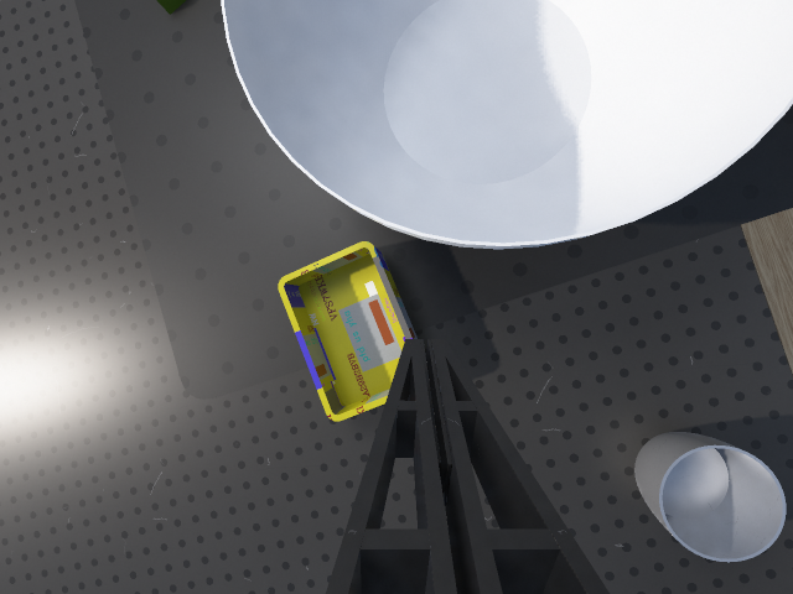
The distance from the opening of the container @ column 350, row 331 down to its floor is 2.0 cm.
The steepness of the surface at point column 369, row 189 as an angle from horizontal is 58 degrees.
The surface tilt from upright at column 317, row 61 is 37 degrees.
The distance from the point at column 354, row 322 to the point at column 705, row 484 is 20.0 cm.
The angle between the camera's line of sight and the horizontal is 82 degrees.
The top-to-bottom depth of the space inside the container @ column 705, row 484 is 2.7 cm.
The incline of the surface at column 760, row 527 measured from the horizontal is 89 degrees.
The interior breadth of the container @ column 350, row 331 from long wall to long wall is 5.1 cm.
